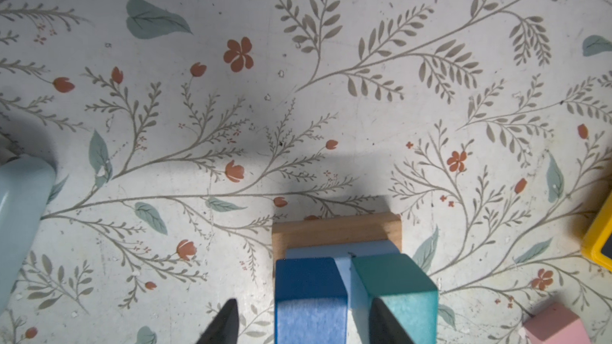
To move the dark blue cube seen at (x=309, y=278) onto the spot of the teal block seen at (x=401, y=290) by the shortest path, which way does it go in the image, right or left?

Right.

If someone crossed the teal block seen at (x=401, y=290) over to the gripper's opposite side, would it move right or left as seen by the camera?

Left.

